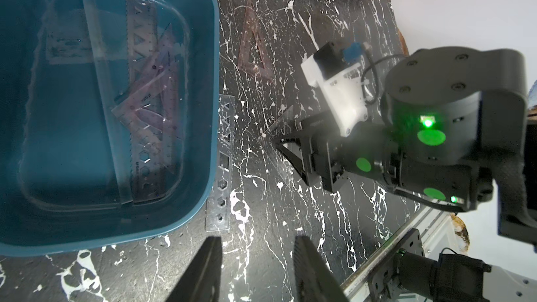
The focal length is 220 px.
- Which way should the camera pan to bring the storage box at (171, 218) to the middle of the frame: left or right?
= left
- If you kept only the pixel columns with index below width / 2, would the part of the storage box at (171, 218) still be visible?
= yes
